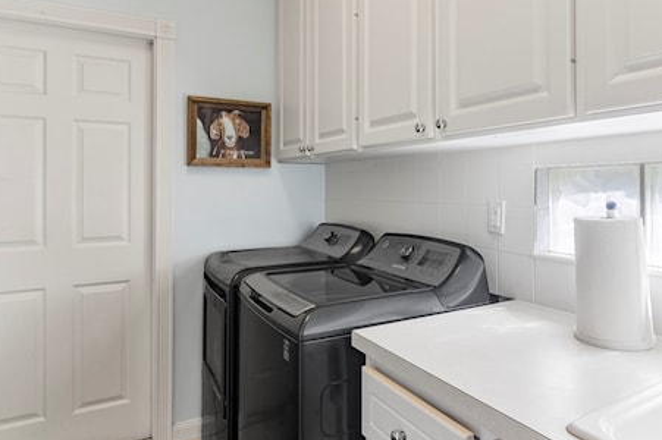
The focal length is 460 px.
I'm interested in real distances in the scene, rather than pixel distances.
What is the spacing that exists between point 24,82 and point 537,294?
7.39ft

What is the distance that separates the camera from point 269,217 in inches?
99.4

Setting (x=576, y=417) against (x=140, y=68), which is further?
(x=140, y=68)

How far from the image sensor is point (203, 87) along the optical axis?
237cm

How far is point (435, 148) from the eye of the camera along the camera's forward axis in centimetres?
163

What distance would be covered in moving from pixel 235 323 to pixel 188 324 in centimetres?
79

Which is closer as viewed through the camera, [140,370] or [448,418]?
[448,418]

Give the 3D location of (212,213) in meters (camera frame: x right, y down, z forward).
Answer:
(-0.60, -0.03, 2.40)

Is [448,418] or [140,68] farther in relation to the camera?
[140,68]

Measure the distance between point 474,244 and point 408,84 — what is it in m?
0.62

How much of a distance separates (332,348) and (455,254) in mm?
587

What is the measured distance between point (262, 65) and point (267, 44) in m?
0.12

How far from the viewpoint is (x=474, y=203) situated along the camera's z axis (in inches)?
64.9

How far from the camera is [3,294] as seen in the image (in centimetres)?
210

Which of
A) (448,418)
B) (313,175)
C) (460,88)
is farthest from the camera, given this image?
(313,175)

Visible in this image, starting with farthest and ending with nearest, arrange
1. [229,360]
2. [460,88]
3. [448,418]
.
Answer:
[229,360]
[460,88]
[448,418]

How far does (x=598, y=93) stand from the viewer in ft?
2.91

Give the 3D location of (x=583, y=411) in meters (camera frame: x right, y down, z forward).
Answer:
(0.42, 0.32, 0.74)

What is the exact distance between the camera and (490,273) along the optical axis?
1580 mm

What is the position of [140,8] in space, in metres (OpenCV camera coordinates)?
(-0.88, -0.99, 2.25)

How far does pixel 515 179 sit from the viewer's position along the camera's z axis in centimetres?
149

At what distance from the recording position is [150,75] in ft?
7.62

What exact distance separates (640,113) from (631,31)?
0.50 ft
